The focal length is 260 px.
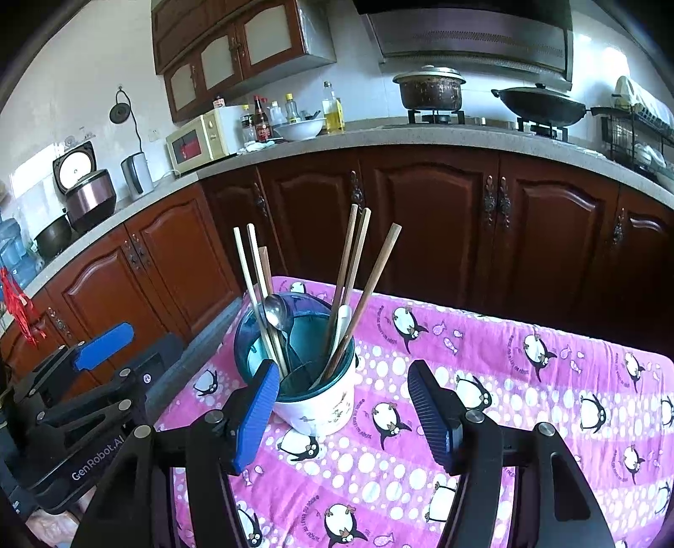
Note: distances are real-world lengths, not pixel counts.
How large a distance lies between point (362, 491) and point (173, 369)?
1.206 m

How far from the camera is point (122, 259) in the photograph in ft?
2.472

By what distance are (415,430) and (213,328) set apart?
1.257 metres

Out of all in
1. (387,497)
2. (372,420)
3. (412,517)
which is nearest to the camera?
(412,517)

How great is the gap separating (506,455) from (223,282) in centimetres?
140.2

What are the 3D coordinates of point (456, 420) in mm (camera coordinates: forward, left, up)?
(76, -40, -41)

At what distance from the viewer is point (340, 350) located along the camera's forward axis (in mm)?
246

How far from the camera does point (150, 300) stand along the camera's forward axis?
905 mm

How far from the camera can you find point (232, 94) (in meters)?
1.055

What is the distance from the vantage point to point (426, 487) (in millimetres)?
213

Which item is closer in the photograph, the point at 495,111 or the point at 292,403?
the point at 292,403

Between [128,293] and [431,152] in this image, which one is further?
[128,293]

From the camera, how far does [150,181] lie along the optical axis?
0.926 metres

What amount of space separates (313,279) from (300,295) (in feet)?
2.645

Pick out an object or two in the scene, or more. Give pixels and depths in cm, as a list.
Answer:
- white spoon (343, 322): 24.5 cm
- holder (313, 406): 22.2 cm
- cloth-covered table (526, 379): 26.6 cm

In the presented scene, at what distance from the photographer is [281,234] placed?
3.304 feet

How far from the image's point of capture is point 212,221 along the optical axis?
112.9cm

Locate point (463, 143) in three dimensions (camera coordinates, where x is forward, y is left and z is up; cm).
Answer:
(51.3, -31.0, 39.2)
